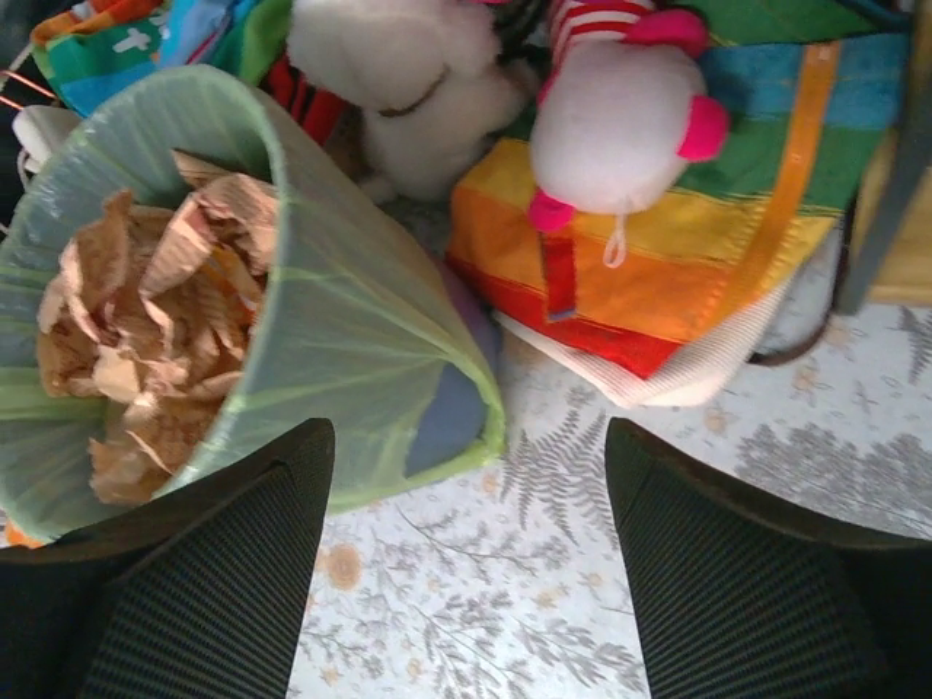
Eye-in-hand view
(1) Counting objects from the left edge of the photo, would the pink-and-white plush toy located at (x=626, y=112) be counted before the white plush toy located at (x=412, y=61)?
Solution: No.
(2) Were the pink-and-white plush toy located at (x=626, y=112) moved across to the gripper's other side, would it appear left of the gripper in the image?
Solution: Yes.
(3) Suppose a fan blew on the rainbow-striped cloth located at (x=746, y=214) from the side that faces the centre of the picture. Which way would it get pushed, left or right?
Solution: Right.
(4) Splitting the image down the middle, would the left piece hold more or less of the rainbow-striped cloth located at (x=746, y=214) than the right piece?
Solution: Less.
